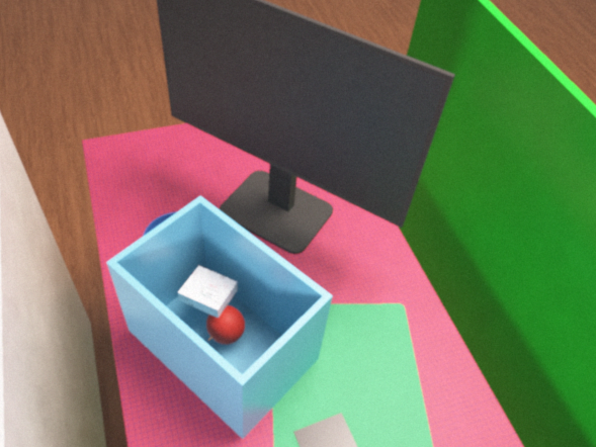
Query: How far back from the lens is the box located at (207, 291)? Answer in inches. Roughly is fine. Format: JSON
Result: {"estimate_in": 39}
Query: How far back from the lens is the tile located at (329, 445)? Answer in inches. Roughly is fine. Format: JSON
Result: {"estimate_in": 37}
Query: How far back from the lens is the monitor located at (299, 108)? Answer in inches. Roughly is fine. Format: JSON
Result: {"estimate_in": 40}
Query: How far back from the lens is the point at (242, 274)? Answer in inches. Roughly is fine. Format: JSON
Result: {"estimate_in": 40}
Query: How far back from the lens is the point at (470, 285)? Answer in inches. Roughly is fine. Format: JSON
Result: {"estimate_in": 57}
